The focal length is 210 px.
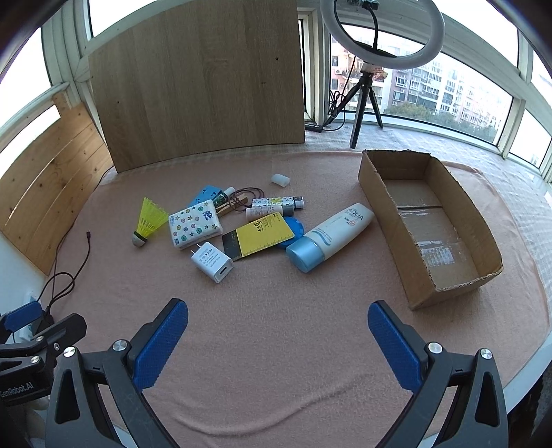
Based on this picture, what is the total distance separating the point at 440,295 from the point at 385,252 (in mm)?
108

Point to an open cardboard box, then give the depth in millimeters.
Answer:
(397, 221), 241 millimeters

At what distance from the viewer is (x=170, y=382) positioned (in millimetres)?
191

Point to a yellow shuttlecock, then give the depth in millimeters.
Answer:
[149, 221], 307 millimeters

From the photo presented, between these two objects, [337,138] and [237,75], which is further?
[337,138]

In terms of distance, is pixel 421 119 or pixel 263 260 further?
pixel 421 119

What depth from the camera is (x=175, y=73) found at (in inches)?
13.02

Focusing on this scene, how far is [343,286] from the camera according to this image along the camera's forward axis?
0.25 metres

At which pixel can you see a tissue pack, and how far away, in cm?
(195, 225), 29.3 cm

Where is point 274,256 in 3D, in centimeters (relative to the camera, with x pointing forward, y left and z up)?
(28.6, 0.4, -2.4)

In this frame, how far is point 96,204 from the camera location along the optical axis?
418mm

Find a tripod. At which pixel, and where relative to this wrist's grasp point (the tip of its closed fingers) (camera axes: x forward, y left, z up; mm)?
[362, 96], offset (255, -196, 368)

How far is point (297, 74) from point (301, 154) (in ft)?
0.60

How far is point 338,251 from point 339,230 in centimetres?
3.1

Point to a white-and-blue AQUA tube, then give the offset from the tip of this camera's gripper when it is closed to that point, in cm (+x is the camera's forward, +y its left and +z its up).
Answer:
(329, 237), offset (13.5, -6.6, 3.9)

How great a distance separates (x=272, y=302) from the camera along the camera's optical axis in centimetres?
24.9

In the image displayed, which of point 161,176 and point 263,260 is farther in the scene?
point 161,176

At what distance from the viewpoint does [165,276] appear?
279 millimetres

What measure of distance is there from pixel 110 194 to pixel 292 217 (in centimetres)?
49.4

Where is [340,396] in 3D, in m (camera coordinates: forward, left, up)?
(0.175, -0.068, -0.168)

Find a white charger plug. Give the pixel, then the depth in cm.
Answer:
[213,262], 26.2 cm

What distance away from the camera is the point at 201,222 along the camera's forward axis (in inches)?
11.62

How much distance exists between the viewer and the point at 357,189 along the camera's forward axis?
0.35 m
